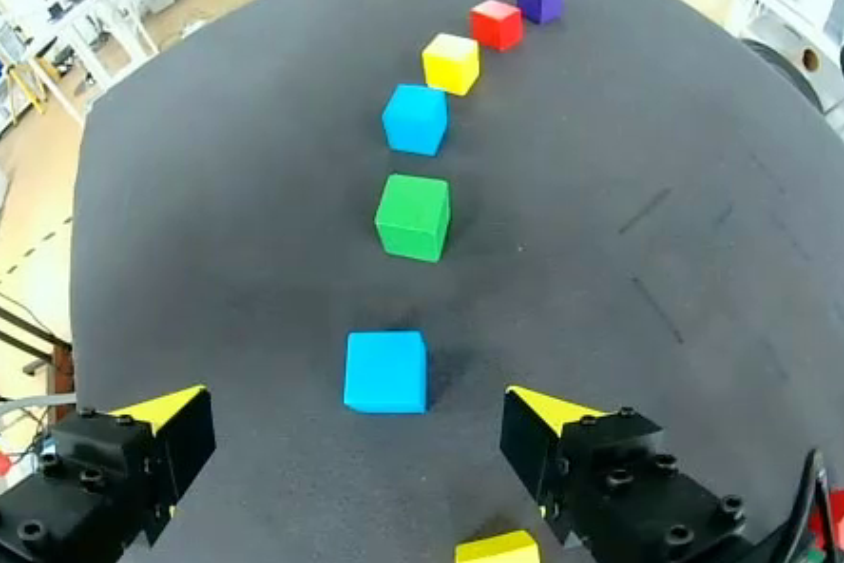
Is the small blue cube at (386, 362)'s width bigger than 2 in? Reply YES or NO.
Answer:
NO
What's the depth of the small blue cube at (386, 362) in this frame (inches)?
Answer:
approximately 6 in
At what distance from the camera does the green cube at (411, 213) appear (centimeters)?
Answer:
approximately 19 cm
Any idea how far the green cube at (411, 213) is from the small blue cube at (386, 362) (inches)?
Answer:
approximately 3 in
